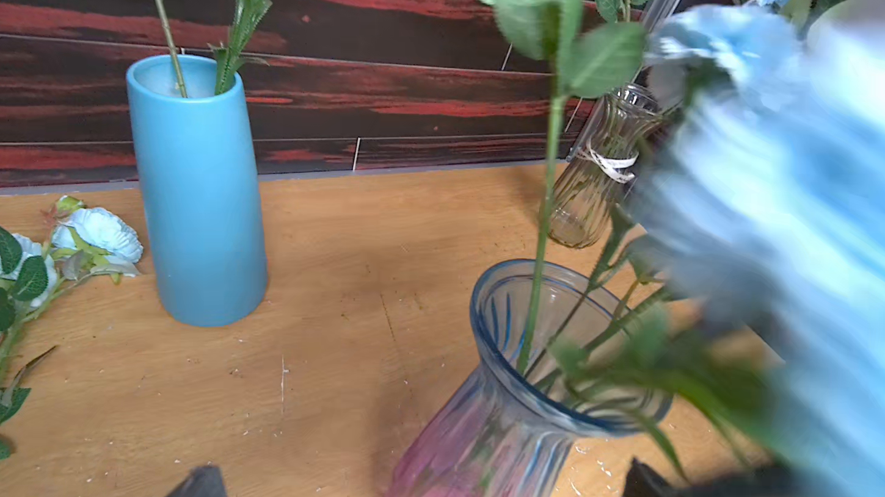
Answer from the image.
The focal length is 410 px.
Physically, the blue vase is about 21.9 centimeters in length.
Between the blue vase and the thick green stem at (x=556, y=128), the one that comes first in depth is the thick green stem.
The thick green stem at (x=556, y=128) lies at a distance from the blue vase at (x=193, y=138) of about 23.7 centimeters.
